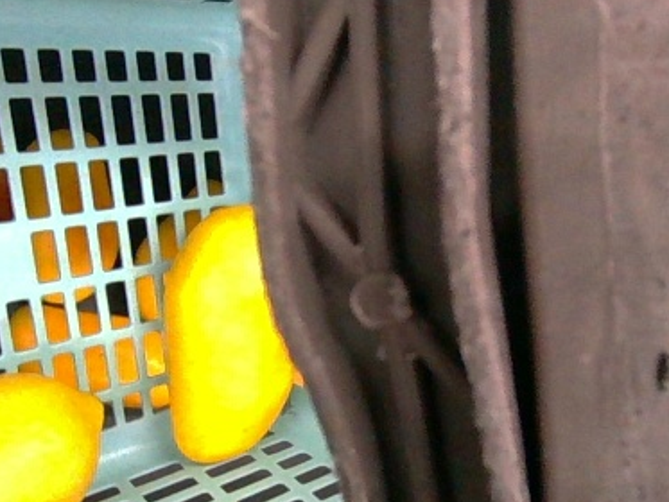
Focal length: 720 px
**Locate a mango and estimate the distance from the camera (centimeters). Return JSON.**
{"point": [226, 334], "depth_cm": 31.1}

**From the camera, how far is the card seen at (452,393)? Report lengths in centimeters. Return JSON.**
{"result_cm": null}

